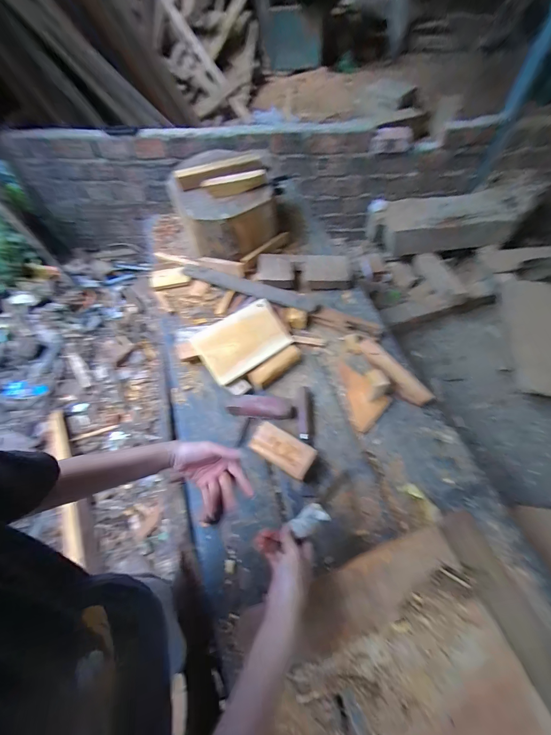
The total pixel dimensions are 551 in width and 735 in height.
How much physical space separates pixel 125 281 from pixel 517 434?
2.247m

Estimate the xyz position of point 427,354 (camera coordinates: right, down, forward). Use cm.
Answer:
(81.5, -7.0, 164.2)

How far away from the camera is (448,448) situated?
73.1cm

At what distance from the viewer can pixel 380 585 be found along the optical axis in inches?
18.12

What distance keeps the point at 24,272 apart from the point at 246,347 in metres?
1.732

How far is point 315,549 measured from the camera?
0.632 meters

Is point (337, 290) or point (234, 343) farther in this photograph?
point (337, 290)

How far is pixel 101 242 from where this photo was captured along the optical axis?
6.658 feet

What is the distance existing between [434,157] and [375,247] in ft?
1.890

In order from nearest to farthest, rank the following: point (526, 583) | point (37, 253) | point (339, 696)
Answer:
point (339, 696) < point (526, 583) < point (37, 253)

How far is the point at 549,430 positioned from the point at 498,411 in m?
0.202

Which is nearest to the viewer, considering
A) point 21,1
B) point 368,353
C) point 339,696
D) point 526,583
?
point 339,696

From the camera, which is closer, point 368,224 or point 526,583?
point 526,583

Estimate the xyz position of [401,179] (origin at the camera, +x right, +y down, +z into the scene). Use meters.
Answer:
(0.737, -1.103, 1.793)

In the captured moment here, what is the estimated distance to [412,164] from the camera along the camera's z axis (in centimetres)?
173.3

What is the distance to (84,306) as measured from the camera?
66.71 inches

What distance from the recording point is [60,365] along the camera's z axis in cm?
156.7

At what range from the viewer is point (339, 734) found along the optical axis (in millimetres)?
496

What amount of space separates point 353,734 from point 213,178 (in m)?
1.357

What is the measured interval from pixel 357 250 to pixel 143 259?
1467mm

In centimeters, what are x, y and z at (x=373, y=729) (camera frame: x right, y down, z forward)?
(15.8, 58.4, 49.3)

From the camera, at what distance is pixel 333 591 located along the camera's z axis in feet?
1.520

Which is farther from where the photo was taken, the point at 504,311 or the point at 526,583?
the point at 504,311
